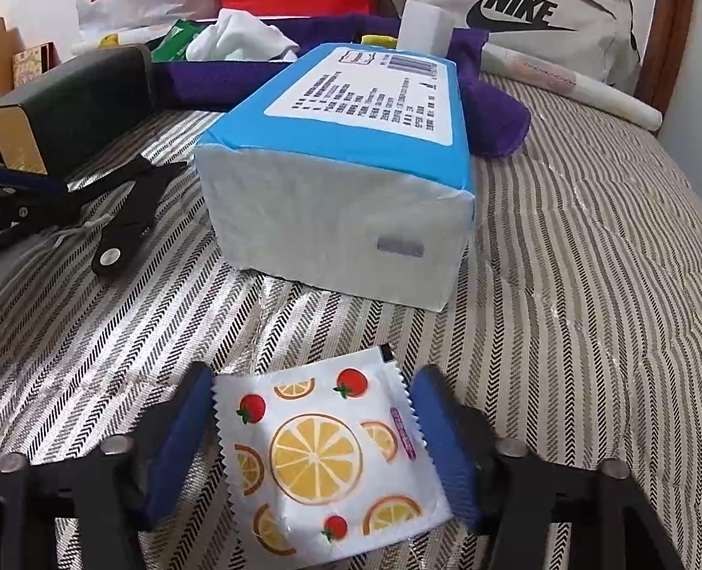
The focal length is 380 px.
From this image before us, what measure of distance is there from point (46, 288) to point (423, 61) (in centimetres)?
22.7

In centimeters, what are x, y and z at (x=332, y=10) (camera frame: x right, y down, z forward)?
(-1.6, -37.3, 42.3)

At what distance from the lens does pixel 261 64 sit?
0.758 ft

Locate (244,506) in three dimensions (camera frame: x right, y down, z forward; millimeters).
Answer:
(-29, 64, 94)

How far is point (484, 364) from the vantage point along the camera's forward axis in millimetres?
131

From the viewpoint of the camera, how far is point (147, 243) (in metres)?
0.158

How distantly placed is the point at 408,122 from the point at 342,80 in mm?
47

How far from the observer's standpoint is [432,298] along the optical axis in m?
0.135

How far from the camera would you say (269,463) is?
103 mm

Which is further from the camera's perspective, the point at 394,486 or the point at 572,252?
the point at 572,252

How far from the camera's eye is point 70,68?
0.597ft

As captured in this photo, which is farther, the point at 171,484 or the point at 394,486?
the point at 394,486

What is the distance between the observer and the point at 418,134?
11.4 cm

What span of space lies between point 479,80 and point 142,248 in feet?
0.740

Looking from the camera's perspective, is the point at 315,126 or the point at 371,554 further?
the point at 315,126

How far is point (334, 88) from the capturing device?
0.137 m

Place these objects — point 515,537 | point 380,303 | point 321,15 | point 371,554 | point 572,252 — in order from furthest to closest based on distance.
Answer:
point 321,15, point 572,252, point 380,303, point 371,554, point 515,537

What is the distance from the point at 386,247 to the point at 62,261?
152 millimetres

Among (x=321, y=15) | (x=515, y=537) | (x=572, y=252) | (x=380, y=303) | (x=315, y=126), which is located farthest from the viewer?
(x=321, y=15)

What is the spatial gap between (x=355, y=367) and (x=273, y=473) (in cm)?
4.4

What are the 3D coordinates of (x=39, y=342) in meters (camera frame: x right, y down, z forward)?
(-0.127, 0.025, 0.117)

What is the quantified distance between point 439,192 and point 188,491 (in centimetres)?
11.3

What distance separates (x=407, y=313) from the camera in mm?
143
